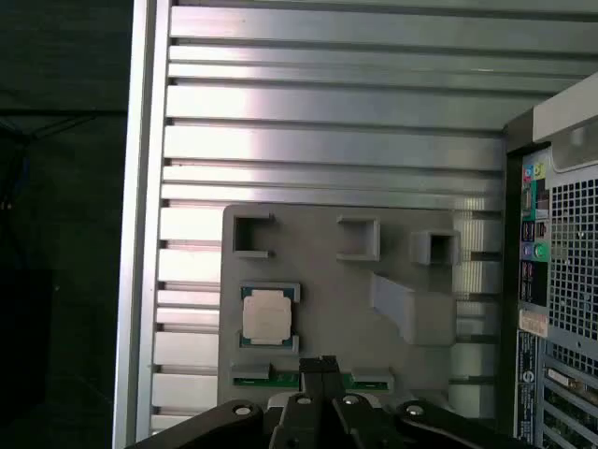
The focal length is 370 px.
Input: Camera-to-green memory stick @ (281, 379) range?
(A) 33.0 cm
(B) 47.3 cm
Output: (A)
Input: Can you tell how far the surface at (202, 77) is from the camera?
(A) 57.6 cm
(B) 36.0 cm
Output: (B)
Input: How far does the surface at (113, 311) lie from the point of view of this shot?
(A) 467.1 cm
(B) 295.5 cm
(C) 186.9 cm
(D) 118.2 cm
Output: (D)
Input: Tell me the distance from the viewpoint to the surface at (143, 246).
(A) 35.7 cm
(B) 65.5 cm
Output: (A)
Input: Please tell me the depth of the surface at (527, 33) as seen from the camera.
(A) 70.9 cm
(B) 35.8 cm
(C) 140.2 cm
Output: (B)
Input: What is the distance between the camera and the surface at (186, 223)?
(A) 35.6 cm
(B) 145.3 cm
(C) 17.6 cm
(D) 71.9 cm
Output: (A)
